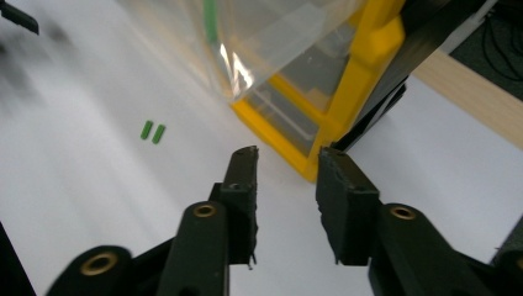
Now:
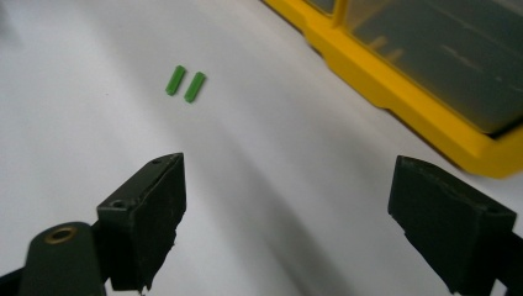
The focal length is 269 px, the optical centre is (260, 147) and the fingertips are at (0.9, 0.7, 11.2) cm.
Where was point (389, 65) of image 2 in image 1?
[266, 122]
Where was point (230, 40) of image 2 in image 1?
[180, 101]
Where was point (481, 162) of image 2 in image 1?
[305, 173]
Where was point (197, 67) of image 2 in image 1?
[160, 120]
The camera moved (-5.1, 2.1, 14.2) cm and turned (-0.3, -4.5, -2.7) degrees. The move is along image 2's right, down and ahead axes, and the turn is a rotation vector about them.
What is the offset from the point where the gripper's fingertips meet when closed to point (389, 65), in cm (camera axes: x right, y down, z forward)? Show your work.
Match in image 1: (266, 122)
Lens distortion: small
Without the rotation = (266, 122) rotated by (0.3, 4.5, 2.7) degrees = (288, 121)
Disparity in x = 288 - 389 = -101 px
Pixels from centre = 288 - 260 = 28 px
Depth = (focal length × move right - pixels from centre × move ahead) / disparity = (269 × (-5.1) - 28 × 14.2) / (-101) = (-1371.9 - 397.6) / (-101) = -1769.5 / (-101) = 17.5 cm
Right of the camera = (x - centre x) × depth / focal length = (389 - 260) × 17.5 / 269 = 8.4 cm
Down from the camera = (y - centre y) × depth / focal length = (65 - 147) × 17.5 / 269 = -5.3 cm
From the fingertips = (right, down, depth) - fingertips = (8.4, -5.3, 17.5) - (0.9, 0.7, 11.2) = (7.5, -6.0, 6.3) cm
Is that point where the fingertips would close? no
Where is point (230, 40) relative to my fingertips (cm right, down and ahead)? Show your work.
Match in image 1: (180, 101)
Lens distortion: small
Without the rotation = (180, 101) rotated by (0.3, 4.5, 2.7) degrees = (205, 97)
Disparity in y = 97 - 40 = 57 px
Pixels from centre = 97 - 147 = -50 px
Depth = (focal length × move down - pixels from centre × move ahead) / disparity = (269 × 2.1 - (-50) × 14.2) / 57 = (564.9 - (-710)) / 57 = 1274.9 / 57 = 22.4 cm
Right of the camera ≈ -2.6 cm
Down from the camera ≈ -9.1 cm
From the fingertips = (right, down, depth) - fingertips = (-2.6, -9.1, 22.4) - (0.9, 0.7, 11.2) = (-3.5, -9.8, 11.2) cm
Is that point where the fingertips would close? no
